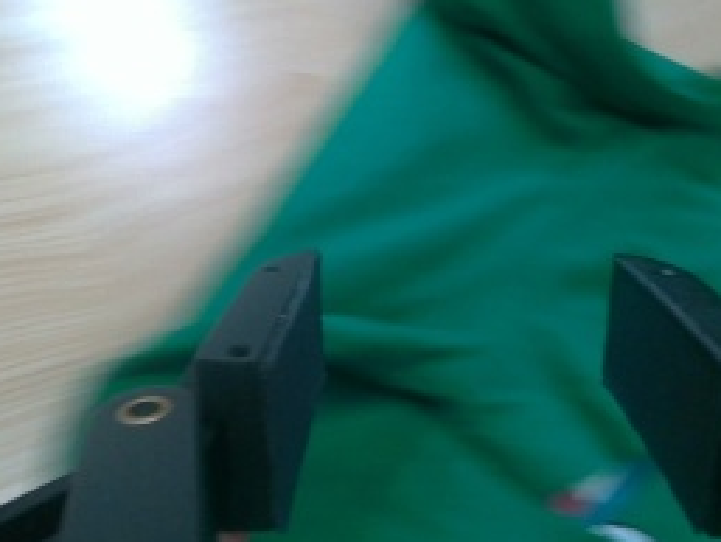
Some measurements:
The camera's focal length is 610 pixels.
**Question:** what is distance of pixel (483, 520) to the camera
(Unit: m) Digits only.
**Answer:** 0.139

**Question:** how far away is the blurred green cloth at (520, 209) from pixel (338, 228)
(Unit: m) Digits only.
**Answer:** 0.061

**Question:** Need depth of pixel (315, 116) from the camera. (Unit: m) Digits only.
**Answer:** 0.212

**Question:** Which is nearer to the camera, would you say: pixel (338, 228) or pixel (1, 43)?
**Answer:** pixel (338, 228)

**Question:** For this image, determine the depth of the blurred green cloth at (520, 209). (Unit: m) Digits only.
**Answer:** 0.197

